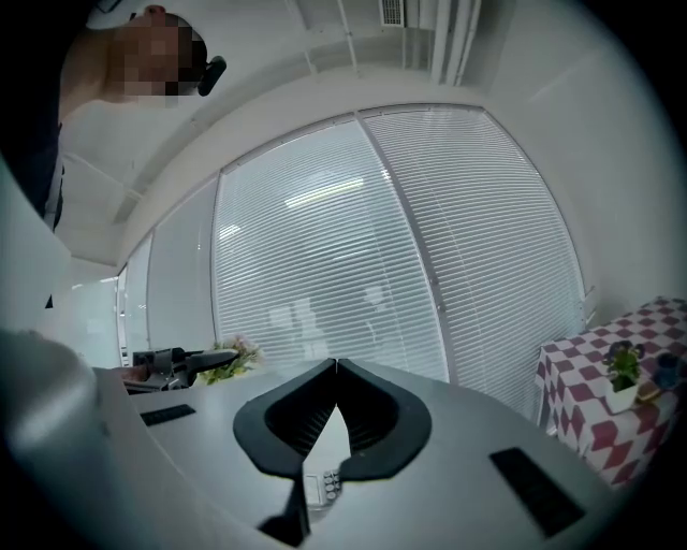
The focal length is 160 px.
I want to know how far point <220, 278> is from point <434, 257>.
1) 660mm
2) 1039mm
2
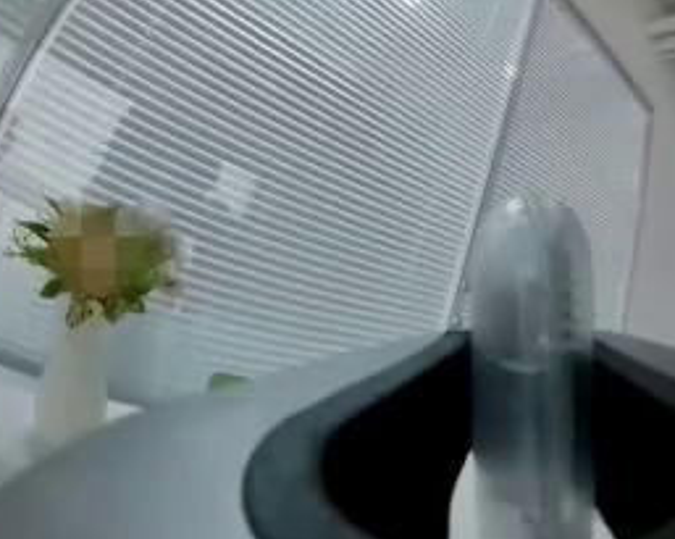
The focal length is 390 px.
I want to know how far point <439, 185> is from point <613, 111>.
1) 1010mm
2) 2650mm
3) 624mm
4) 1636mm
1
